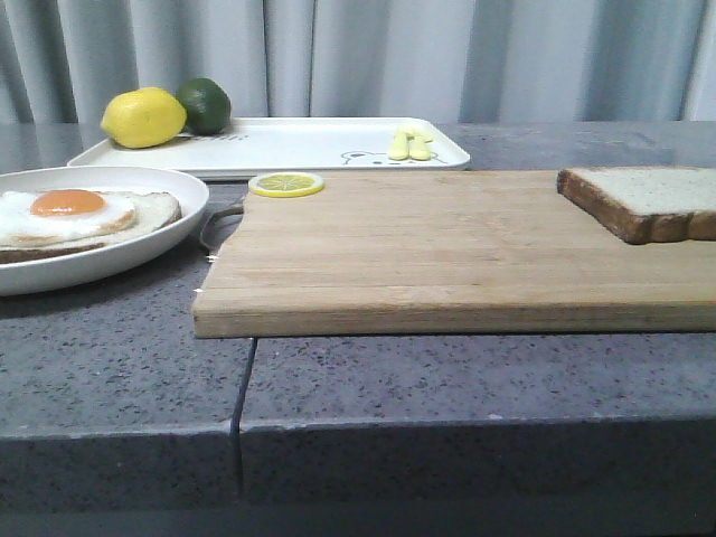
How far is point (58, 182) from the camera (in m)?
0.428
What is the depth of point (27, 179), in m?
0.419
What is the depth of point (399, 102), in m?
0.836
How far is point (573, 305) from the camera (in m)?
0.257
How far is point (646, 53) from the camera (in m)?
0.812
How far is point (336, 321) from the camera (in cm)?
25.7
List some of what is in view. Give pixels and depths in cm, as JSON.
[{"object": "white round plate", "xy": [25, 275], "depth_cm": 26.6}, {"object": "green lime", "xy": [207, 103], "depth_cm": 65.0}, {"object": "fried egg", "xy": [53, 214], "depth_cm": 33.2}, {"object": "white bear print tray", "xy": [391, 150], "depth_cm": 56.7}, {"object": "yellow lemon", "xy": [141, 118], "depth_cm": 58.6}, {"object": "grey pleated curtain", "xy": [543, 60], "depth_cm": 81.7}]
